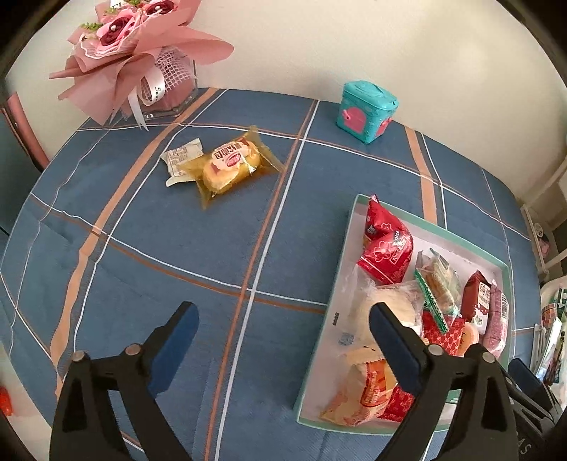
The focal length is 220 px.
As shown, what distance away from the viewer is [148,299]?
7.31 inches

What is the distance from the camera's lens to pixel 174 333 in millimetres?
78

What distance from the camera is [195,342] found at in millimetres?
174

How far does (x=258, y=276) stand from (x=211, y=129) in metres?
0.246

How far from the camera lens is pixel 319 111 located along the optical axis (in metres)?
0.342

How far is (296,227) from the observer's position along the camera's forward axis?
0.232m

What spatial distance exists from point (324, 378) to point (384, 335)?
109 mm

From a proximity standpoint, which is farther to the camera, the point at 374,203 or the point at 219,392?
the point at 374,203

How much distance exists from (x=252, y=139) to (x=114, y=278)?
0.230 meters

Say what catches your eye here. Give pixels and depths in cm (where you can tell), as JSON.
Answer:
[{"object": "yellow bun packet", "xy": [230, 165], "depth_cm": 21.9}, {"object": "teal toy box", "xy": [367, 110], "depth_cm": 26.0}, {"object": "small white packet", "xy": [181, 160], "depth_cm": 24.7}, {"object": "clear holder", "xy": [187, 88]}]

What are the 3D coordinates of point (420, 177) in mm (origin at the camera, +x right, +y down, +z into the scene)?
(216, -103, 280)

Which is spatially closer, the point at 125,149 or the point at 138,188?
the point at 138,188

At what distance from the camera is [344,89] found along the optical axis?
0.262 m

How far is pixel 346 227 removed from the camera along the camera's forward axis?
9.23 inches

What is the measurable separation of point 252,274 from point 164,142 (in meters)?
0.261

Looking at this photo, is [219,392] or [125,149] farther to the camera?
[125,149]

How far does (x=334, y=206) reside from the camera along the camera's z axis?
0.246 metres

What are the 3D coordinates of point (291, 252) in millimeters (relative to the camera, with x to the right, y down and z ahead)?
(9, 9, 220)
